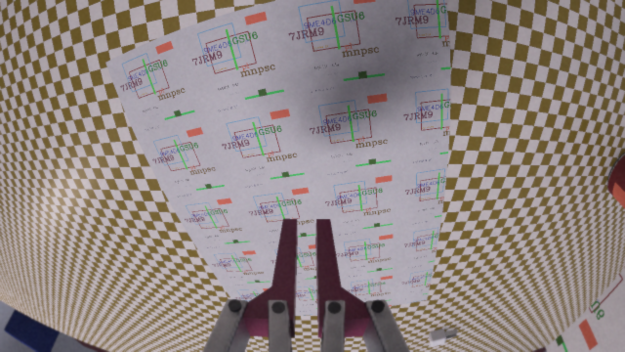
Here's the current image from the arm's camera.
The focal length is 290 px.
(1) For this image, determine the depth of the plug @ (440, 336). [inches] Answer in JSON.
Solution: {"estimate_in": 12.7}
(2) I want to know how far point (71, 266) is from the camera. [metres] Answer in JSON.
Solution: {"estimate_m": 0.285}
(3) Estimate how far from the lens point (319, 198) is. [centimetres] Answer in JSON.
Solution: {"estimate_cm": 20.4}
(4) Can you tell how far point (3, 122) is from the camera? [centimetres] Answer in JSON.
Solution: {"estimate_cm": 16.5}
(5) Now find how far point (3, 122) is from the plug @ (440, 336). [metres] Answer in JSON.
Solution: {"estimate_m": 0.570}
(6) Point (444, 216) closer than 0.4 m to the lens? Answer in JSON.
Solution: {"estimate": true}
